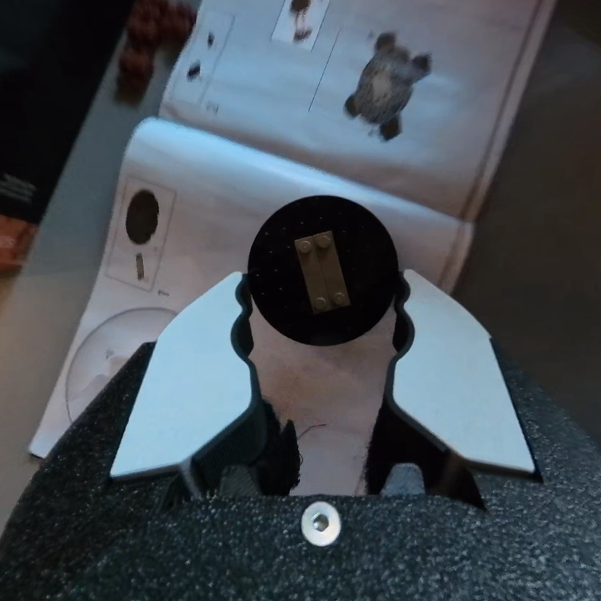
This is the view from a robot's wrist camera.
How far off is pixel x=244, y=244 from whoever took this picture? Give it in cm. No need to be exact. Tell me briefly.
Pixel x=244, y=244 sits about 17 centimeters away.
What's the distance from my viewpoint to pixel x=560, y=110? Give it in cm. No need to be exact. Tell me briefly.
I'd estimate 15 centimeters.
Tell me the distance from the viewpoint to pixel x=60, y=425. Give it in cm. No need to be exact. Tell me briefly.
That's 19 centimeters.
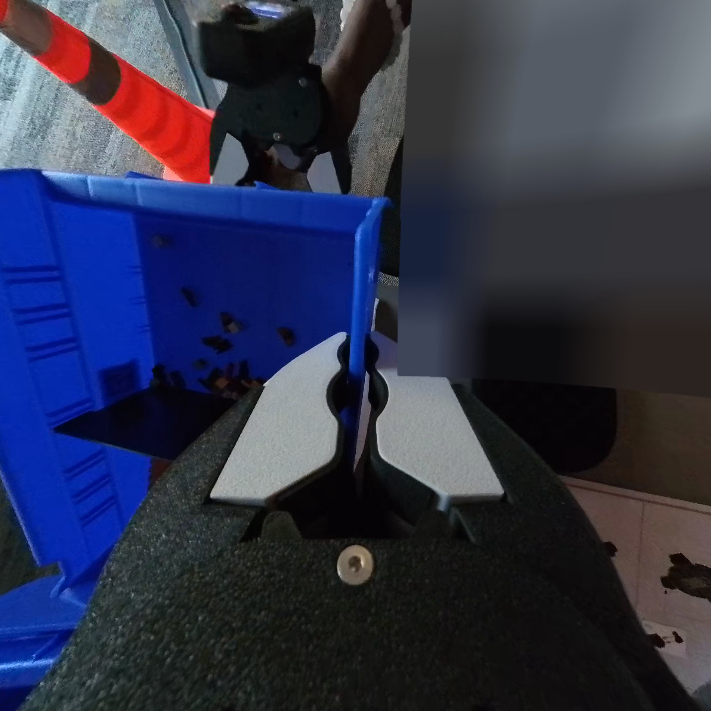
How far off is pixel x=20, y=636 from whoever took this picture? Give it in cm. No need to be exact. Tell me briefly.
Pixel x=20, y=636 sits about 20 centimeters away.
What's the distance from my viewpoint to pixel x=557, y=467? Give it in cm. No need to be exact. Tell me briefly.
I'd estimate 28 centimeters.
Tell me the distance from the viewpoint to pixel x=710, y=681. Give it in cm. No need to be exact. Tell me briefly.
That's 25 centimeters.
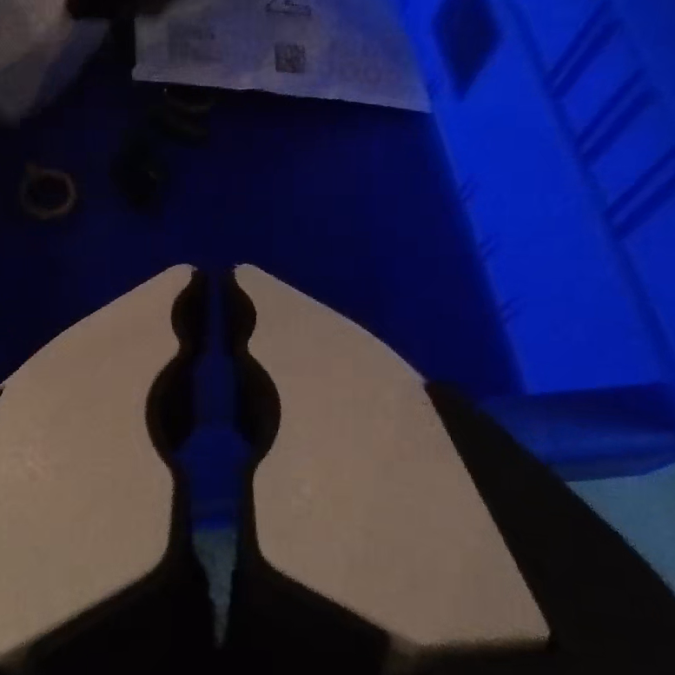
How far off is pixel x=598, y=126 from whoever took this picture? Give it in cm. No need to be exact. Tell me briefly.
Pixel x=598, y=126 sits about 20 centimeters away.
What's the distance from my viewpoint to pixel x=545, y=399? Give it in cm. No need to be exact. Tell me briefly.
I'd estimate 18 centimeters.
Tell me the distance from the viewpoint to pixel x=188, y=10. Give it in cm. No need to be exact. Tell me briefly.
That's 24 centimeters.
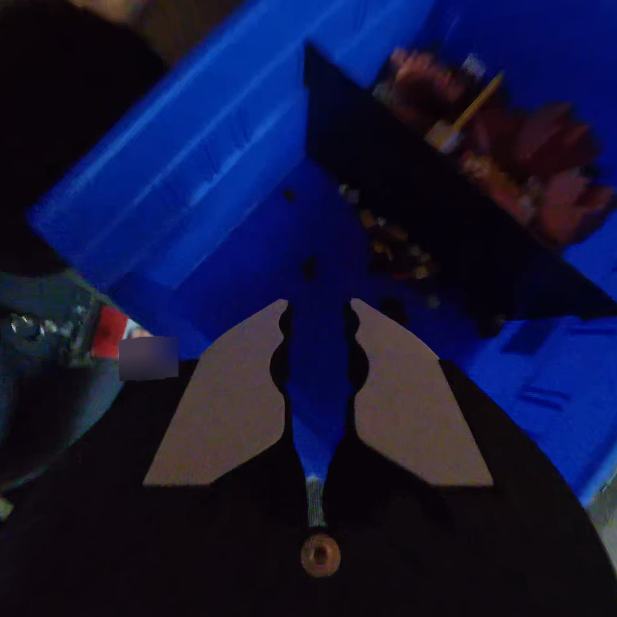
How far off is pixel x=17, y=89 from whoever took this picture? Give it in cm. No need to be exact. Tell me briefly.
Pixel x=17, y=89 sits about 23 centimeters away.
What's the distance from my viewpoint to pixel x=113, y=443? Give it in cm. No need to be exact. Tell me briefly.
I'd estimate 7 centimeters.
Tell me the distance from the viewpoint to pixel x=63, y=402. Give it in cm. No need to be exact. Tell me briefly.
That's 35 centimeters.
